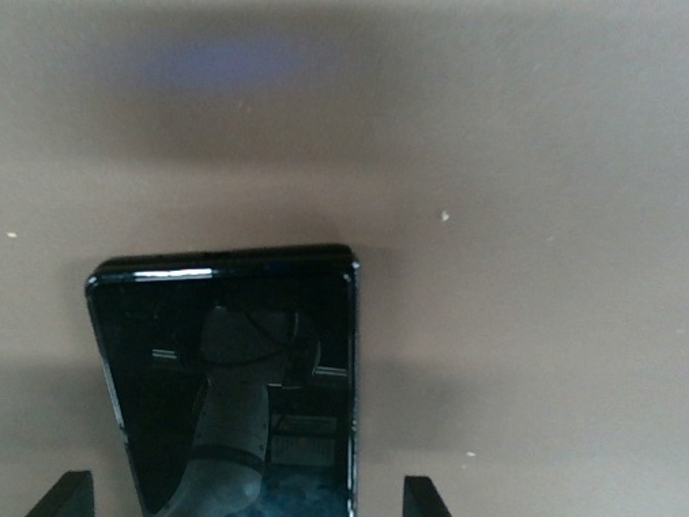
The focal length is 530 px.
### Give me the side offset to the phone seen at (228,348), measured from the fingertips. Answer in centimetres. Just the number. Use signs: + is right.
-0.6

